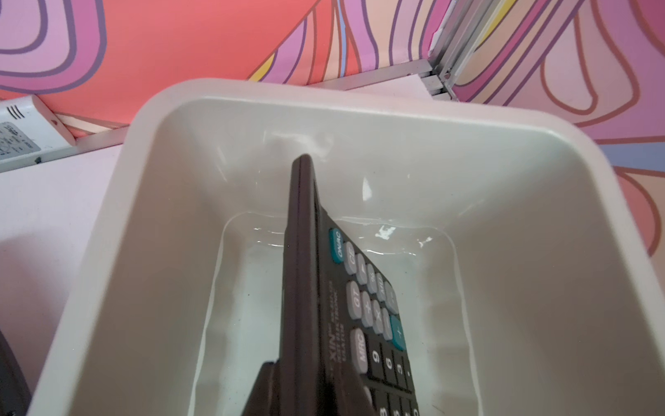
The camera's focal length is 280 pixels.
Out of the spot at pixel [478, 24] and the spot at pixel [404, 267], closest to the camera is the spot at pixel [404, 267].
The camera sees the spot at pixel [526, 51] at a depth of 31.9 cm.
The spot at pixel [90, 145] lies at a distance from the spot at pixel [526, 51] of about 47.0 cm.
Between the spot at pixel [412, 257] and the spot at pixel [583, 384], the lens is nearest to the spot at pixel [583, 384].
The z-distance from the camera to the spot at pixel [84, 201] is 24.3 cm.
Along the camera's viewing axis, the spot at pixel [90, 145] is 27.4 cm out.
